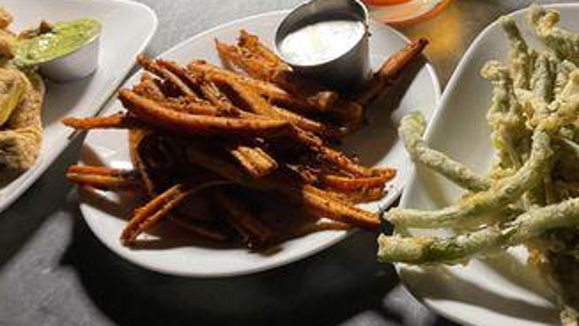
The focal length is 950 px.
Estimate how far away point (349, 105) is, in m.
0.484
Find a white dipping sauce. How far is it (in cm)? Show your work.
Location: (321, 41)
Edge pixels: (282, 52), (362, 31)
Apparent span = √((362 - 282)² + (52 - 31)²) = 83 px
Real span ≈ 4.4 cm
Depth = focal length × real span / apparent span = 950 × 4.4 / 83 = 50.4 cm
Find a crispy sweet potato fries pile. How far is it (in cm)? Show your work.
Location: (241, 147)
Edge pixels: (68, 172), (390, 169)
Apparent span = √((390 - 68)² + (172 - 169)²) = 322 px
Real span ≈ 15.9 cm
Depth = focal length × real span / apparent span = 950 × 15.9 / 322 = 46.9 cm
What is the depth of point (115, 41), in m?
0.603
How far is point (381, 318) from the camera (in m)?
0.430
